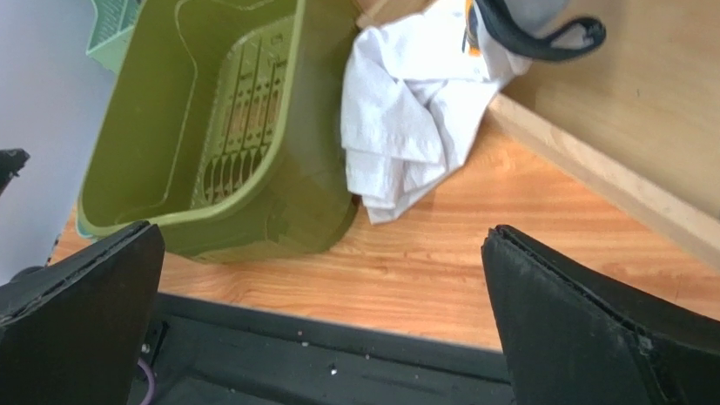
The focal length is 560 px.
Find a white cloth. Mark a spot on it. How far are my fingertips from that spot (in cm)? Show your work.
Where the fingertips would meet: at (316, 224), depth ≈ 14.9 cm
White cloth: at (420, 86), depth ≈ 55.3 cm
Ahead = object depth - fingertip depth = 55.3 - 14.9 = 40.4 cm
Right of the fingertips ≈ 10.1 cm
Down from the fingertips ≈ -8.9 cm
Total distance = sqrt(ahead^2 + right^2 + down^2) = sqrt(40.4^2 + 10.1^2 + (-8.9)^2) = 42.6 cm
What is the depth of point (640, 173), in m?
0.454
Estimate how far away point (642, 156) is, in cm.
45.9
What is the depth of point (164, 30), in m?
0.750
